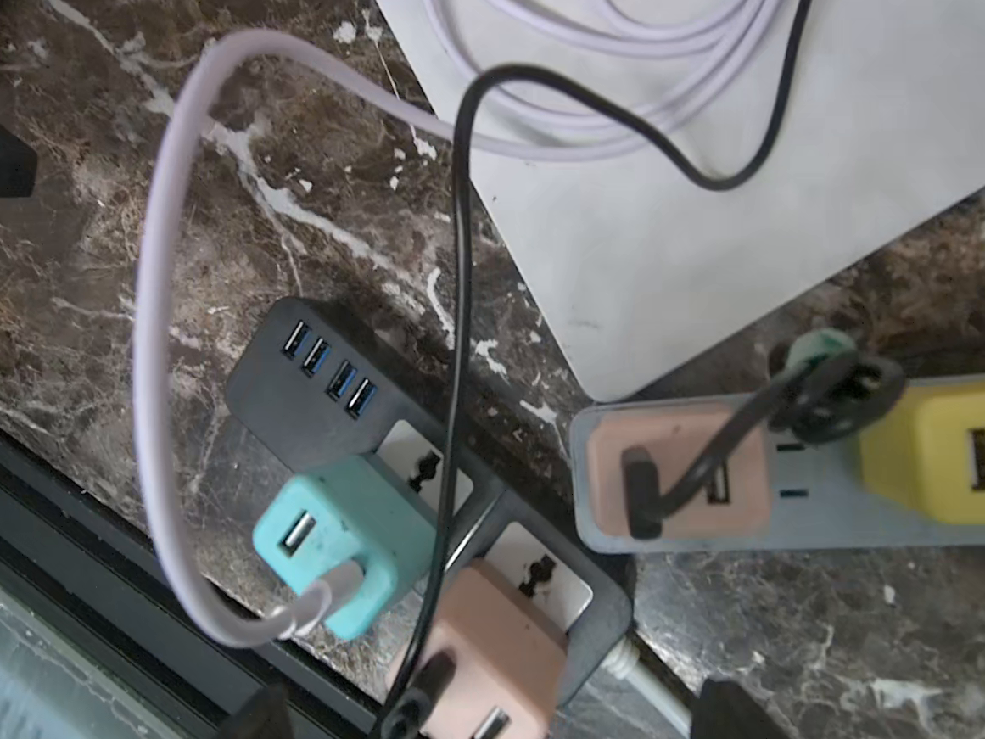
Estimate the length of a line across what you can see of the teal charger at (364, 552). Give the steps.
Real size: about 4.2 cm
Opposite edges: (292, 477), (404, 595)
Size in pixels = sqrt((404 - 292)^2 + (595 - 477)^2) = 163 px
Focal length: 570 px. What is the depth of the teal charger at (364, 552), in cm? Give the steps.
Distance = focal length * real size / size in pixels = 570 * 4.2 / 163 = 14.7 cm
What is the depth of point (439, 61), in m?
0.206
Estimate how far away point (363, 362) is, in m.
0.199
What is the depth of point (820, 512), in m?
0.167
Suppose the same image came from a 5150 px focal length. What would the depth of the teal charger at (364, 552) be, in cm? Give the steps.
Distance = focal length * real size / size in pixels = 5150 * 4.2 / 163 = 132.7 cm
